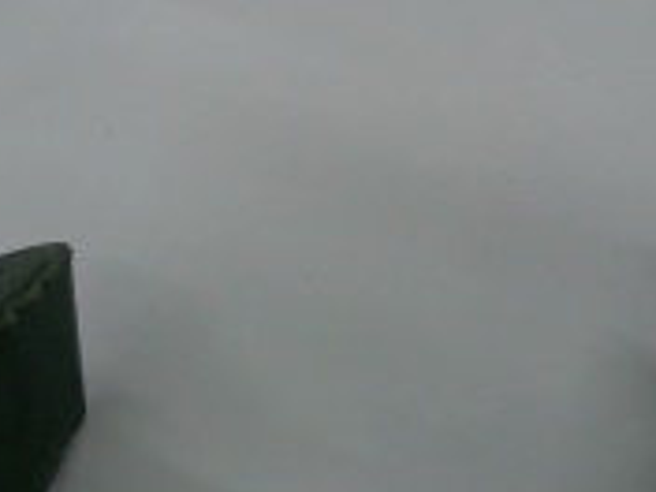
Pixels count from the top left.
Q1. Distance of the surface at (542, 113) from the lens? [inches]
A1. 5

Q2. Depth of the surface at (333, 95) from the viewer? [inches]
A2. 5

Q3. What's the camera's distance to the surface at (344, 445)? [inches]
A3. 4

Q4. Can you estimate how far the surface at (333, 95) is from the surface at (344, 445)? [inches]
A4. 2

